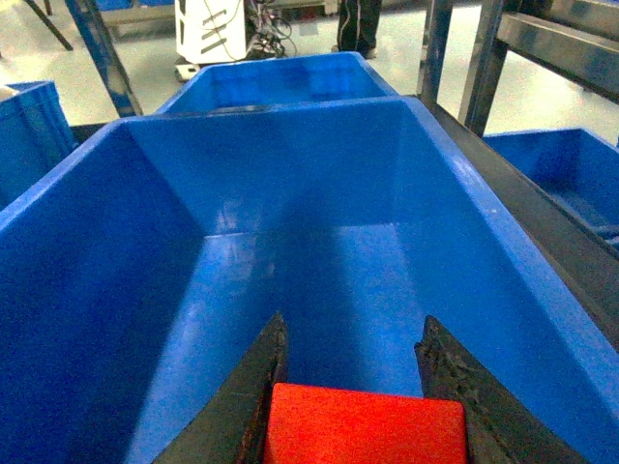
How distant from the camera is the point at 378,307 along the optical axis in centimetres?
41.3

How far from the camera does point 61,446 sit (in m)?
0.302

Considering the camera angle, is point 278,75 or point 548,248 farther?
point 278,75

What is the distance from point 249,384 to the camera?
7.1 centimetres

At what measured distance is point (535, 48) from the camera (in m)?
0.640

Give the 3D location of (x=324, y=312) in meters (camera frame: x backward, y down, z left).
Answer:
(-0.414, 0.078, -0.007)

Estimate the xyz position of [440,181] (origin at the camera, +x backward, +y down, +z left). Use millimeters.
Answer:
(-330, -50, -105)

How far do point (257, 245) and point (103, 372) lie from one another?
0.231 m

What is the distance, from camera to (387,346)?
374 mm

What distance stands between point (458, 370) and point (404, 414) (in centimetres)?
1.6

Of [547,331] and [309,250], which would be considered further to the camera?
[309,250]

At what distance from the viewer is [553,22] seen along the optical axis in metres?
0.621

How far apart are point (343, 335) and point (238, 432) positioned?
0.332 m

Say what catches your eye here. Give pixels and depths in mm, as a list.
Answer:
- large blue plastic crate (291, 221): 529 mm
- small bright red plastic cube (363, 426): 65 mm

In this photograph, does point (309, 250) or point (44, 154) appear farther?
point (44, 154)

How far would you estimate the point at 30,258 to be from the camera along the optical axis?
0.292 meters

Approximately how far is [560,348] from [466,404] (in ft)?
0.420

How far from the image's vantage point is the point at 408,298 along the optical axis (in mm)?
422
